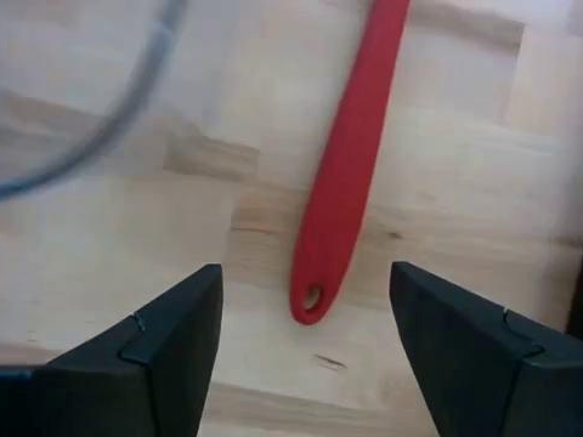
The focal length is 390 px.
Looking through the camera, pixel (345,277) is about 16.7 cm away.
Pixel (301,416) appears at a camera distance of 16.9 cm.
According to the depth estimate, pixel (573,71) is 16.8 cm from the camera.
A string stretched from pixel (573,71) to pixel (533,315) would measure 10.5 cm.
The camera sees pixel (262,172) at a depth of 16.3 cm.
